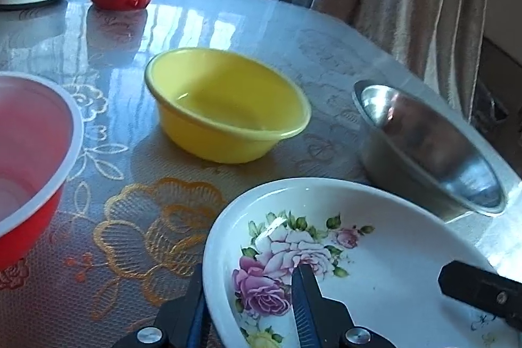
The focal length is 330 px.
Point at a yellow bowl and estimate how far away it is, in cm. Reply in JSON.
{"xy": [226, 106], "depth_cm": 26.3}
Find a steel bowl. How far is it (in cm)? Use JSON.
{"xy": [424, 145], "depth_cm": 29.5}
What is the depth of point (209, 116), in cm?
24.9
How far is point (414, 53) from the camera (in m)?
0.927
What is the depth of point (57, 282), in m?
0.125
